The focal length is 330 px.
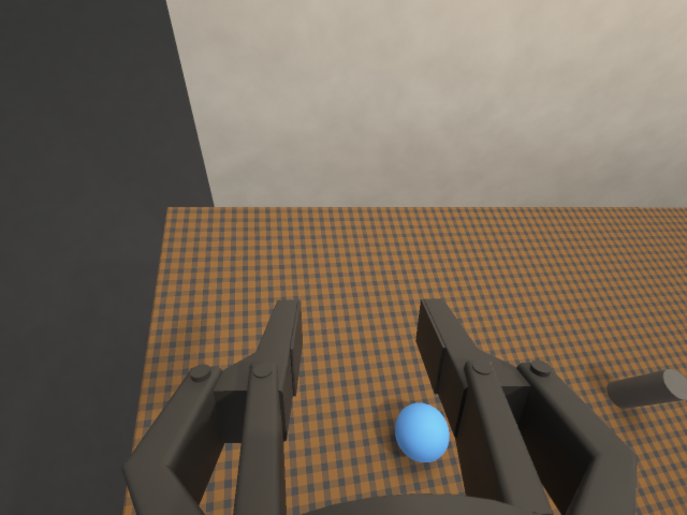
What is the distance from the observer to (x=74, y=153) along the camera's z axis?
1.45 meters

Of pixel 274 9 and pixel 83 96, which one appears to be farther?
pixel 83 96

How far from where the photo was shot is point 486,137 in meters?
0.70

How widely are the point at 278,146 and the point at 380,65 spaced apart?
23.3cm

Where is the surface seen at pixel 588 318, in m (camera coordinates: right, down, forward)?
(0.281, 0.070, 0.384)

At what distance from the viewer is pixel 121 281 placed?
1.21m

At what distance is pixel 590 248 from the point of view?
44.2 cm

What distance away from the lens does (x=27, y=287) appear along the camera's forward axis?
3.748 feet

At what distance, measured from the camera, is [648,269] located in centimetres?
44.1

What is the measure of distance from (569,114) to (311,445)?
77.2 centimetres

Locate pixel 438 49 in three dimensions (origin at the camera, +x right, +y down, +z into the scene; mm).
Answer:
(149, -326, 525)

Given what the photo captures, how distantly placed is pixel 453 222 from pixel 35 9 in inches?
109.15

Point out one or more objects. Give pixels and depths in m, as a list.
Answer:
- cylinder [648, 390]: 0.302 m
- ball [422, 432]: 0.251 m

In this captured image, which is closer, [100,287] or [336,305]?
[336,305]

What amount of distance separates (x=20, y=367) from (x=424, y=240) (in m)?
1.30

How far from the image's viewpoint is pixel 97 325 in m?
1.12

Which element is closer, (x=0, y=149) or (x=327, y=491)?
(x=327, y=491)

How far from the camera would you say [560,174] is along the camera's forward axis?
0.85 m
